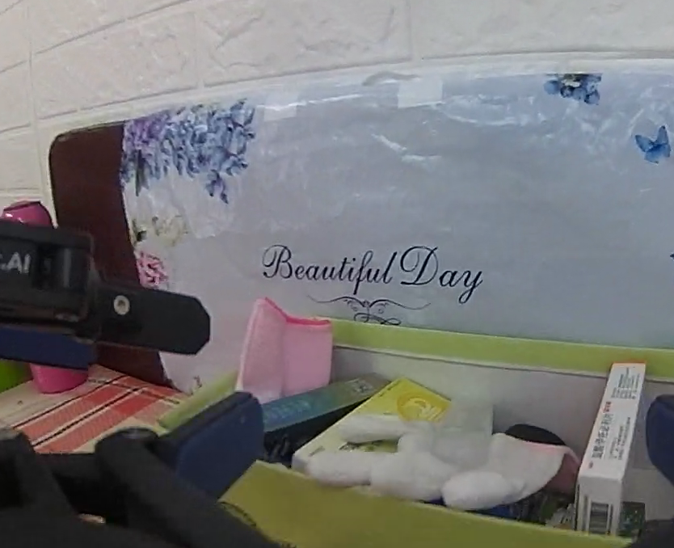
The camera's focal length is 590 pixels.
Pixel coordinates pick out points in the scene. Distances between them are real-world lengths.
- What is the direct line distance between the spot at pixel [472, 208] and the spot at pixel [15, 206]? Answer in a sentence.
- distance from the spot at pixel [472, 208] to the spot at pixel [15, 206] is roughly 47.4 cm
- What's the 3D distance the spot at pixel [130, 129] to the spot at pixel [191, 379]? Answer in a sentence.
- distance from the spot at pixel [130, 129] to the spot at pixel [191, 379] is roughly 23.6 cm
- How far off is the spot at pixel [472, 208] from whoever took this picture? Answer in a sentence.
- The spot at pixel [472, 208] sits 35.1 cm from the camera.
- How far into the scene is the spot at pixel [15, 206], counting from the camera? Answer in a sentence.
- The spot at pixel [15, 206] is at a depth of 56.5 cm.
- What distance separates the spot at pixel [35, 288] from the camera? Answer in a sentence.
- As far as I can tell, the spot at pixel [35, 288] is 13.0 cm from the camera.
